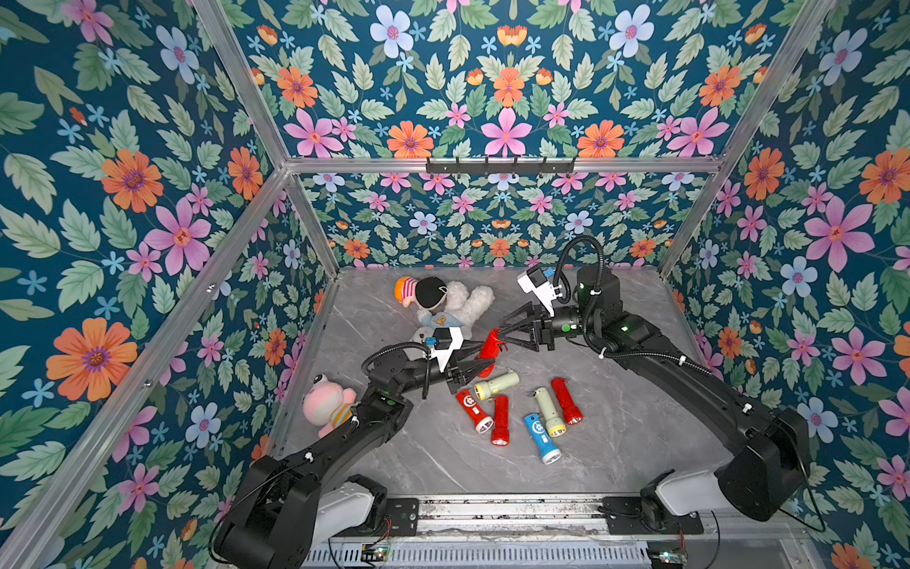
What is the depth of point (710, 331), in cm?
103.6
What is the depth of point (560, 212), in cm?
109.1
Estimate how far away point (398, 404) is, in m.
0.644
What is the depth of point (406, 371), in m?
0.594
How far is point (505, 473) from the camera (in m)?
0.815
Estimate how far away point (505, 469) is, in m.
0.820
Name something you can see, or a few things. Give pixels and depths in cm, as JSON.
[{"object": "red flashlight white logo", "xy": [483, 424], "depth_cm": 84.4}, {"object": "black hook rail", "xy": [456, 168], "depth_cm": 93.5}, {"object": "blue flashlight", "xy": [550, 454], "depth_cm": 79.5}]
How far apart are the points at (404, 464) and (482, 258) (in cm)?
70.0
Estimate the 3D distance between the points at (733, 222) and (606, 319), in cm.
63.2
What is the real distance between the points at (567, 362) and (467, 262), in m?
0.498
